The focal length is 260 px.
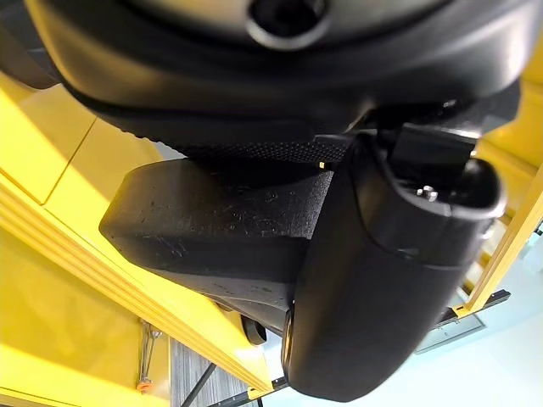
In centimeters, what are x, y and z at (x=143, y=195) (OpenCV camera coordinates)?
(-5.6, -0.7, 10.2)

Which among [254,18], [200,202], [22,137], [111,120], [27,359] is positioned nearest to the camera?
[254,18]

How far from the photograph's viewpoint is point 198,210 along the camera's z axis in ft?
0.316

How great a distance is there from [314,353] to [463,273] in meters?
0.052

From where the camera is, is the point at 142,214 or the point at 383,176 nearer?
the point at 383,176

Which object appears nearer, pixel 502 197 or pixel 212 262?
pixel 502 197

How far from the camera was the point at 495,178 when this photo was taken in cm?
6.4

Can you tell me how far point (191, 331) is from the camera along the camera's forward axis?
50.8cm

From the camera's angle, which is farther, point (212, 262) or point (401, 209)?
point (212, 262)

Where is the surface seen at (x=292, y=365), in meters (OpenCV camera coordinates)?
(0.003, 0.057, 0.096)

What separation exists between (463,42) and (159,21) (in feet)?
0.194

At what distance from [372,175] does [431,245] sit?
0.023 m

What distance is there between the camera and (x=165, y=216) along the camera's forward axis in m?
0.098

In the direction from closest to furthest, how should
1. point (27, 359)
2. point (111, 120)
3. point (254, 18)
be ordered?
point (254, 18) < point (111, 120) < point (27, 359)

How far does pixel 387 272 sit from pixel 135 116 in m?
0.081

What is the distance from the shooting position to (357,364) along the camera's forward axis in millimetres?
81

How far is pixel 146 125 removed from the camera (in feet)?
0.230

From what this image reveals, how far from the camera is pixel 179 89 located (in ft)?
0.202

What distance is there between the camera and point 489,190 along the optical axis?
2.48 inches

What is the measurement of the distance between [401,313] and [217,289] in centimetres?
6.4

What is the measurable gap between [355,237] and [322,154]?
1.21 inches

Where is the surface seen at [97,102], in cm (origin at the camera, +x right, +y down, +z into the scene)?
(-4.9, -2.9, 6.7)

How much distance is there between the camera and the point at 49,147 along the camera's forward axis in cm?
33.7
